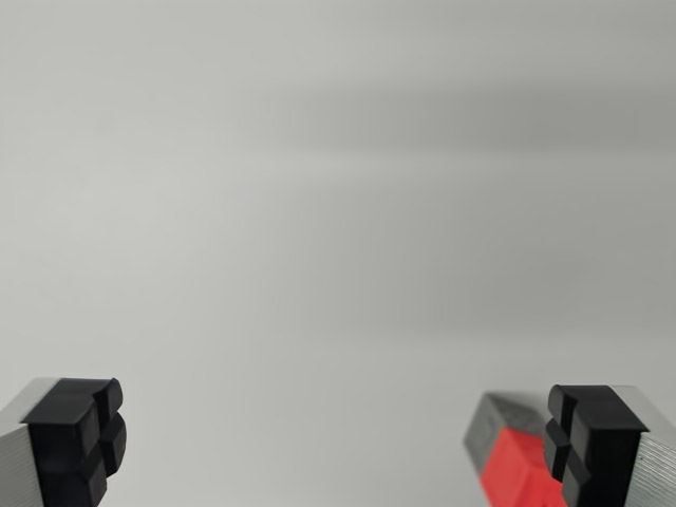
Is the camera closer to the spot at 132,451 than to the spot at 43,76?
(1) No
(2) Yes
(1)
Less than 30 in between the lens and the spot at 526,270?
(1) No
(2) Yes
(2)
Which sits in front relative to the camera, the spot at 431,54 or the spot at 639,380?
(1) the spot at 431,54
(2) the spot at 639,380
(1)
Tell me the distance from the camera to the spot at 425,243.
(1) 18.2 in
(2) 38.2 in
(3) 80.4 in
(1)
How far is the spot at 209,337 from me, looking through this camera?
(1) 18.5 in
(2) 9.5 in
(1)
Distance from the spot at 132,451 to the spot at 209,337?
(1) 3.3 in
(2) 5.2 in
(2)
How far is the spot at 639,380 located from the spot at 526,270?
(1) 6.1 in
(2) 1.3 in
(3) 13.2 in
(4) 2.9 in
(1)
